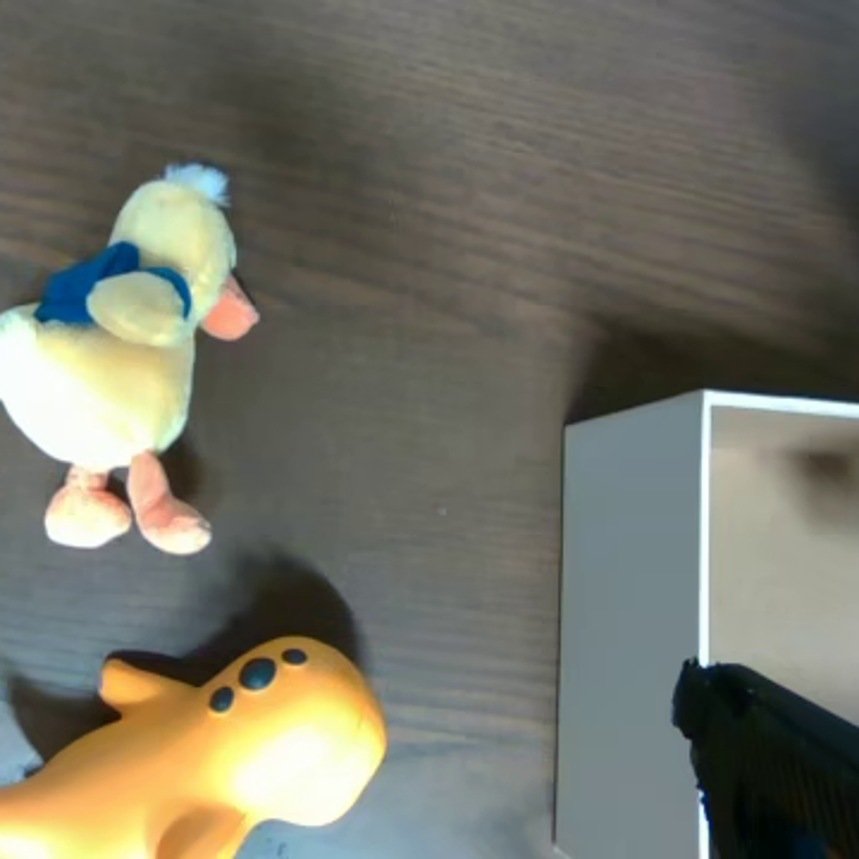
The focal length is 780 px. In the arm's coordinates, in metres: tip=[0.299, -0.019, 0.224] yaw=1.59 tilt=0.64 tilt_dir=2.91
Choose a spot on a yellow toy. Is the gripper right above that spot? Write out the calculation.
Yellow toy: at (235, 752)
Spot straight below the gripper: (209, 597)
Gap right in the image ≈ 0.007 m
Gap up in the image ≈ -0.048 m
Image right, in the arm's axes = (cos(yaw), sin(yaw)) = (cos(1.59), sin(1.59)) = (-0.019, 1.000)
Image up, in the arm's axes = (-sin(yaw), cos(yaw)) = (-1.000, -0.019)
Move = gap right · image right + gap up · image up = 0.007 · (-0.019, 1.000) + (-0.048) · (-1.000, -0.019) = (0.048, 0.008) m
Goal = tip + move = (0.299, -0.019) + (0.048, 0.008) = (0.347, -0.011) m
Length of the move = √(0.048² + 0.008²) = 0.049 m
Lined up (within 0.02 m)? 0.049 ≥ 0.02, so no
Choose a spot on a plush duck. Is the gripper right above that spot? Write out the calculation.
Plush duck: at (87, 354)
Spot straight below the gripper: (209, 597)
Gap right in the image ≈ -0.048 m
Gap up in the image ≈ 0.085 m
Image right, in the arm's axes = (cos(yaw), sin(yaw)) = (cos(1.59), sin(1.59)) = (-0.019, 1.000)
Image up, in the arm's axes = (-sin(yaw), cos(yaw)) = (-1.000, -0.019)
Move = gap right · image right + gap up · image up = -0.048 · (-0.019, 1.000) + 0.085 · (-1.000, -0.019) = (-0.084, -0.050) m
Goal = tip + move = (0.299, -0.019) + (-0.084, -0.050) = (0.215, -0.069) m
Length of the move = √((-0.084)² + (-0.050)²) = 0.098 m
Lined up (within 0.02 m)? 0.098 ≥ 0.02, so no
